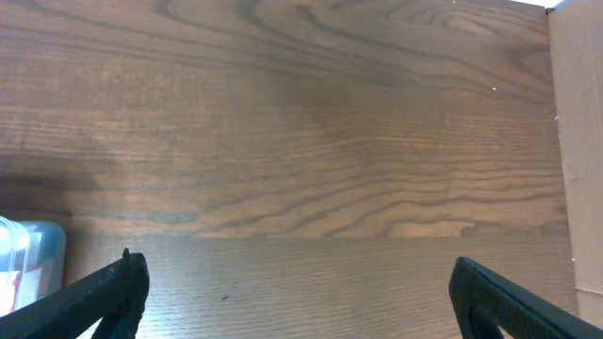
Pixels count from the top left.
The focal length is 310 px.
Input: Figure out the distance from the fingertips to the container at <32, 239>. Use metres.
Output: Close to 0.261 m.
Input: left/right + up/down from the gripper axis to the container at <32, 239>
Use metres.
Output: Move the gripper 0.215 m left and 0.082 m down.
